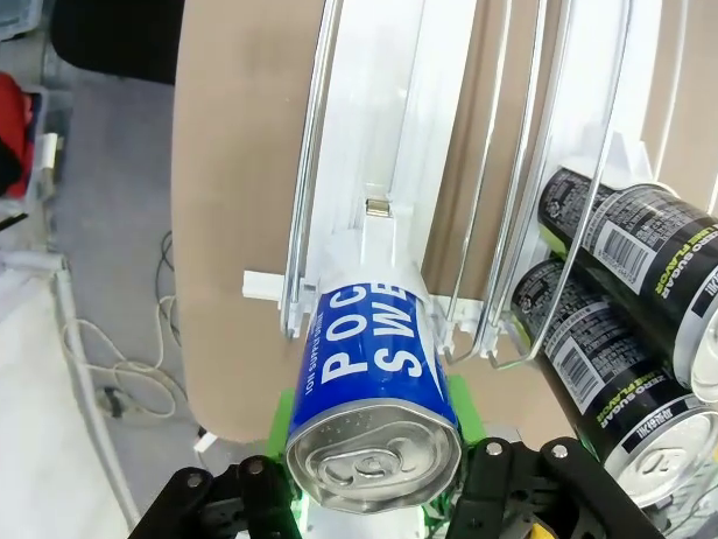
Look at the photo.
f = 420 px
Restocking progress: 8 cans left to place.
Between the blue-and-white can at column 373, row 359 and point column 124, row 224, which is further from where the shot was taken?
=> Point column 124, row 224, by depth.
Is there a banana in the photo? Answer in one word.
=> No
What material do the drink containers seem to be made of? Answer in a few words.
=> Metal, likely aluminium
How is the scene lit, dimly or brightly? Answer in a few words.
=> Brightly lit
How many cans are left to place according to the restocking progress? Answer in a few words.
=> 8 cans
